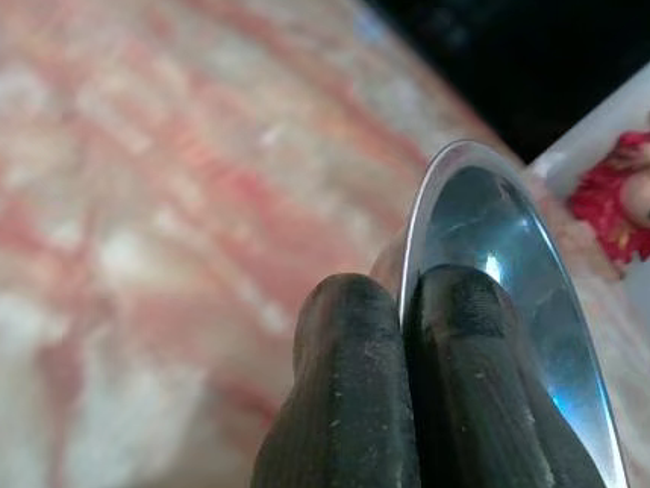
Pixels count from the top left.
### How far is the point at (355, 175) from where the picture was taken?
Maybe 39.1 cm.

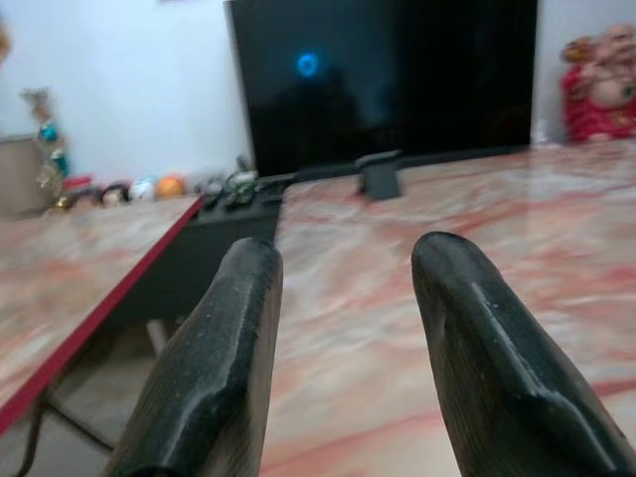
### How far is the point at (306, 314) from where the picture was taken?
Maybe 36.4 cm.

